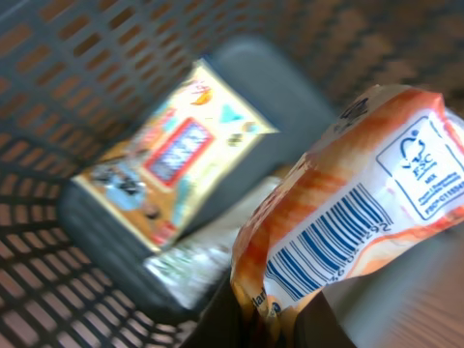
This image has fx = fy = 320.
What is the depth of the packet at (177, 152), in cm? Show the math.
Real size ≈ 21.3 cm
Edge pixels: (116, 216), (236, 92)
Size in pixels = √((236 - 116)² + (216 - 92)²) = 173 px
Depth = focal length · real size / size in pixels = 320 · 21.3 / 173 = 39.4 cm
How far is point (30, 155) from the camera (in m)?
0.295
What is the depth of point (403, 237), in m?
0.066
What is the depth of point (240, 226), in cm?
36.6
